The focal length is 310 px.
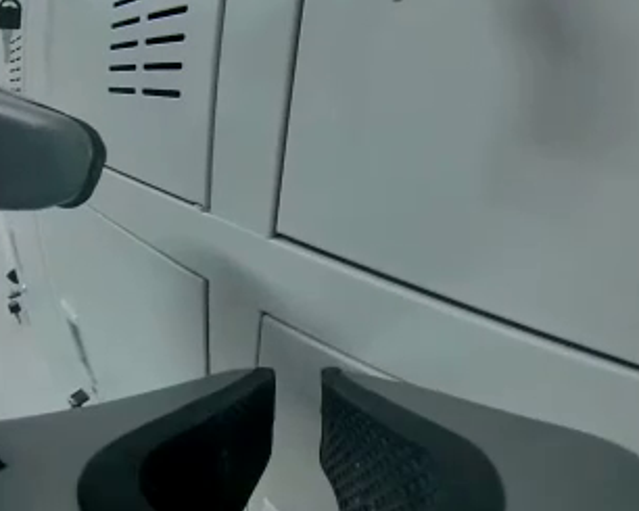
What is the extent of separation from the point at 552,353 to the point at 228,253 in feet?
0.350

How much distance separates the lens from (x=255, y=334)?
0.123 m

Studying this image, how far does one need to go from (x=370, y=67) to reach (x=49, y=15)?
26.4 cm

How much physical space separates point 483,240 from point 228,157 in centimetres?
8.2

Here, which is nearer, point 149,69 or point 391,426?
point 391,426

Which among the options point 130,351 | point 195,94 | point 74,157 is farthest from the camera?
point 130,351

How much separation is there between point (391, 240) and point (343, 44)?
53mm

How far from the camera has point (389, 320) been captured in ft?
0.298

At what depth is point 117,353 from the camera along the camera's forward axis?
0.740ft

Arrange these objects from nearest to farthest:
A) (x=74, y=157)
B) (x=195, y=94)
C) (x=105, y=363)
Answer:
1. (x=74, y=157)
2. (x=195, y=94)
3. (x=105, y=363)

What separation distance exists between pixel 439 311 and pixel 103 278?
0.696 ft

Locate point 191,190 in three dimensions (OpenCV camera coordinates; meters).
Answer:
(-0.050, -0.025, 0.116)

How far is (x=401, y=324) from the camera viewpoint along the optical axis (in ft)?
0.292

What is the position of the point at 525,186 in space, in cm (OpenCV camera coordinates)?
(4.6, -1.4, 6.2)

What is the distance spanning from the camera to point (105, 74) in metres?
0.125

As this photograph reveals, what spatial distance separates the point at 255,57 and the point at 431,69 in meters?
0.053

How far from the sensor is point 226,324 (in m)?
0.131

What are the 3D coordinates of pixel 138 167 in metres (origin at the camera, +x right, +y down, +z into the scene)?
(-0.085, -0.040, 0.130)

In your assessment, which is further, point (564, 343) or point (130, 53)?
point (130, 53)

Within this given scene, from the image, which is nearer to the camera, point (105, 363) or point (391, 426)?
point (391, 426)

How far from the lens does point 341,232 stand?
8.9 centimetres

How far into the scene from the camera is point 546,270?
66mm

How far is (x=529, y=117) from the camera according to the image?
57 millimetres
